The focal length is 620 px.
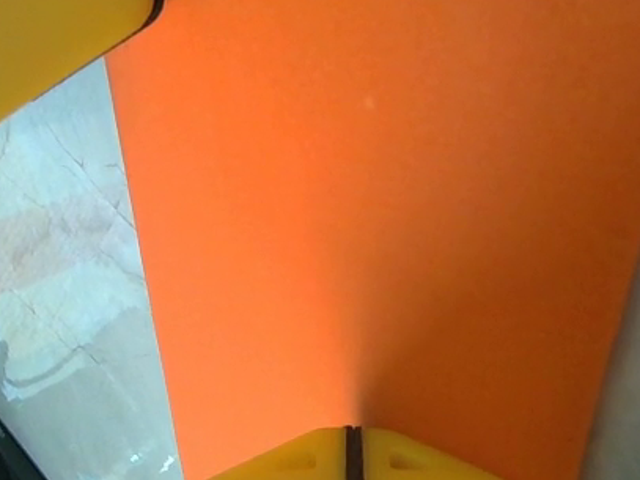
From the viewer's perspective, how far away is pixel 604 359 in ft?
0.198

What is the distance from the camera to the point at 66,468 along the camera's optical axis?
30.4 centimetres

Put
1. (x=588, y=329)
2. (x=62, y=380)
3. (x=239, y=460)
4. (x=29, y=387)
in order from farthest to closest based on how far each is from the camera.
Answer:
(x=29, y=387)
(x=62, y=380)
(x=239, y=460)
(x=588, y=329)

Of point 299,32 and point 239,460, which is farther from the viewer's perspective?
point 239,460

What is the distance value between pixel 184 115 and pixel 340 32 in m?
0.039

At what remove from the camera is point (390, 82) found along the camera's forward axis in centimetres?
6.8

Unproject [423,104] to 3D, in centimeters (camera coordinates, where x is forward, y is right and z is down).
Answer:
(6.5, 1.1, -1.4)

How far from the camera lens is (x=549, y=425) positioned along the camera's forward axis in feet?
0.226

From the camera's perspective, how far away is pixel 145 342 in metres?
0.155

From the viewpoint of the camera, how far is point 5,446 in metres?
0.399

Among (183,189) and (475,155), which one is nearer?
(475,155)

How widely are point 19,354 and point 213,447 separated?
17.3 cm

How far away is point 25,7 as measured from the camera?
0.062 m

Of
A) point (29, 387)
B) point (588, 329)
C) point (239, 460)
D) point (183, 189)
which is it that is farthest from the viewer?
point (29, 387)

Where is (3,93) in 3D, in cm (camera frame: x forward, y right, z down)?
(6.2, -3.1, -1.5)

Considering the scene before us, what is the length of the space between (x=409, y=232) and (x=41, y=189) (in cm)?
13.0

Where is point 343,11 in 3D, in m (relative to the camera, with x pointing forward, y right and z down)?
(0.069, 0.003, -0.026)

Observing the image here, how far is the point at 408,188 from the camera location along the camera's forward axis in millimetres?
72

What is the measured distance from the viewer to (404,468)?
7.8 centimetres

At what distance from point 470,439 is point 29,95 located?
0.217 feet

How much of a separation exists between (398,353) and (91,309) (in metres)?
0.120

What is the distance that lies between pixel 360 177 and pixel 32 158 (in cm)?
12.1
